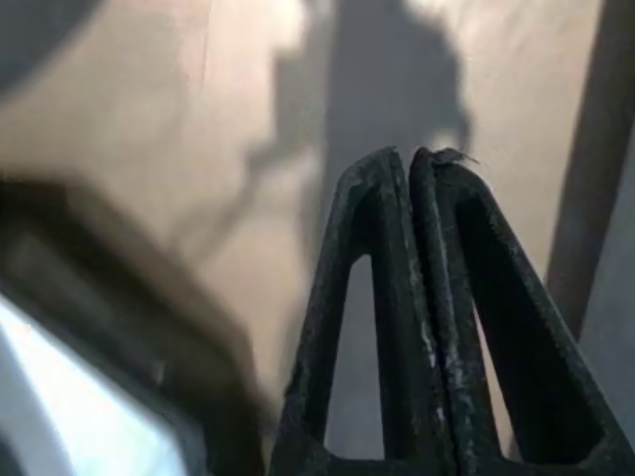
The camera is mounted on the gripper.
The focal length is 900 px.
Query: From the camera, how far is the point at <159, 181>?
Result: approximately 764mm
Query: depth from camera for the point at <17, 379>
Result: approximately 518mm
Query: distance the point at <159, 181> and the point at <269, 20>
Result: approximately 167mm
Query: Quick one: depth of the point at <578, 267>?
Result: approximately 754mm
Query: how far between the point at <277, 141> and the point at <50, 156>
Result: approximately 199mm
